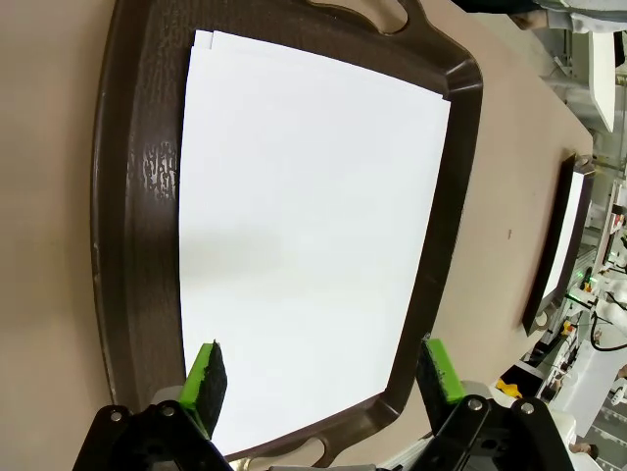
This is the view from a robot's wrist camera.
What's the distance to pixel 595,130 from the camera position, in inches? roughly 135in
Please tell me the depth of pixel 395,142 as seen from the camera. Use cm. roughly 26cm
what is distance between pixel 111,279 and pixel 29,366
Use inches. roughly 3in
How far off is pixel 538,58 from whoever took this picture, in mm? roughly 2210mm
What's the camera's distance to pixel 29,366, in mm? roughly 150mm
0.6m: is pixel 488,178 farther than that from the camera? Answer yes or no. no
